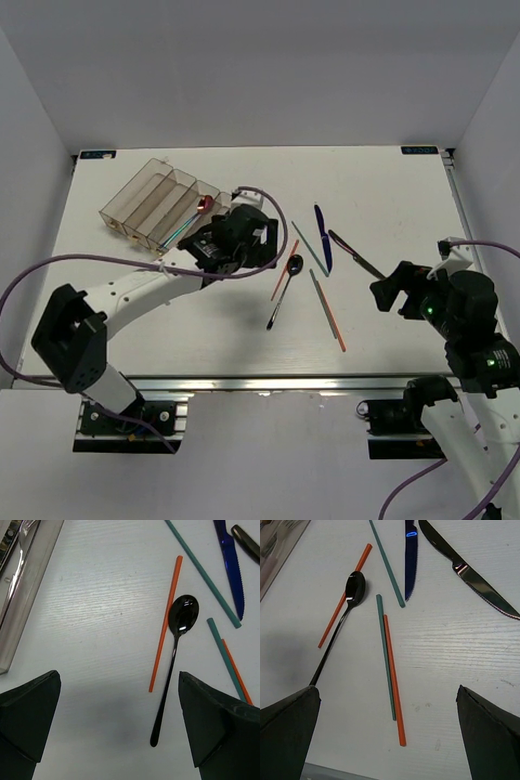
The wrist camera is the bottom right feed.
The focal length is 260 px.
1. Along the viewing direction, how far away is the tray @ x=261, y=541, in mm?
546 millimetres
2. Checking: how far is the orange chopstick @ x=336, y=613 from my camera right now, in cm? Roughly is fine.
42 centimetres
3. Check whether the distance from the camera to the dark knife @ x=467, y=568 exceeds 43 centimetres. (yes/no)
No
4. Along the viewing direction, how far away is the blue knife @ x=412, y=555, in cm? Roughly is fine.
38 centimetres
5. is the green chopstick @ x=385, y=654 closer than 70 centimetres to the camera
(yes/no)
Yes
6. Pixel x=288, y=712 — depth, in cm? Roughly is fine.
11 centimetres
